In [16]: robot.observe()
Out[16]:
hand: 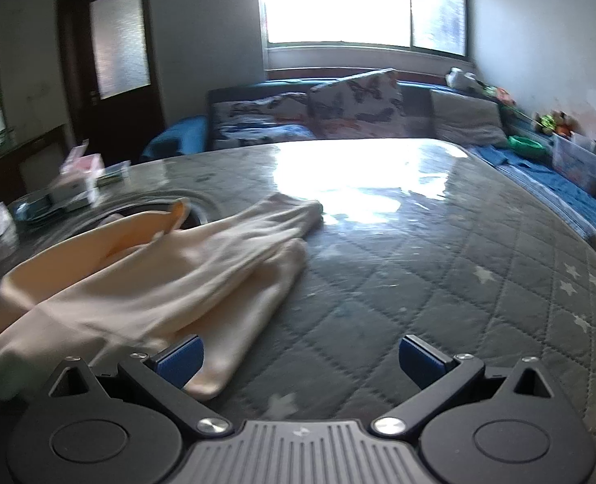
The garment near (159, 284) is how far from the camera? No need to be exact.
about 9 in
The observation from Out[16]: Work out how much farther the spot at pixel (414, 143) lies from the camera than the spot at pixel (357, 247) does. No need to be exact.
about 12 in
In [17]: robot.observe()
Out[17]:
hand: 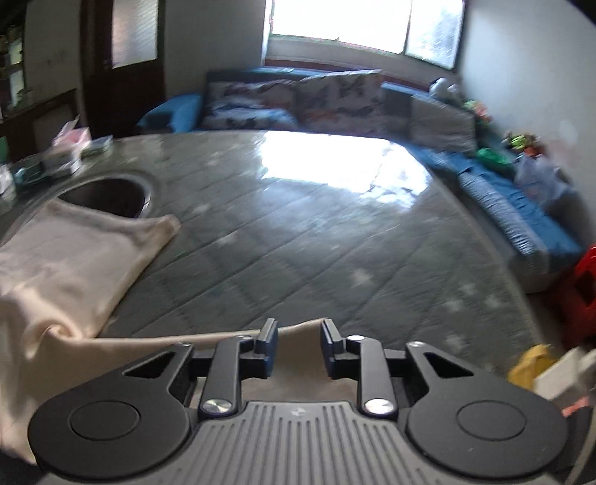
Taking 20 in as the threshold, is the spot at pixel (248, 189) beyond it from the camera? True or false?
false
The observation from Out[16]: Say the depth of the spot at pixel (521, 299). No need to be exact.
about 8 in
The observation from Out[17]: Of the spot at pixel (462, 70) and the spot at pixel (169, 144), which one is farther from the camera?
the spot at pixel (462, 70)
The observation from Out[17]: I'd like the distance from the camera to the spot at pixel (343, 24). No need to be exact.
about 79 in
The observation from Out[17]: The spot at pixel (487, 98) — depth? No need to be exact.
about 74 in
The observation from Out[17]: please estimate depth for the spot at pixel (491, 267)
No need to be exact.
about 12 in
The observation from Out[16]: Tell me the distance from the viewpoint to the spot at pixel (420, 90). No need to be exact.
about 74 in
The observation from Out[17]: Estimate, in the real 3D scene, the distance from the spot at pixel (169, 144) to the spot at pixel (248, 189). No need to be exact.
about 11 in
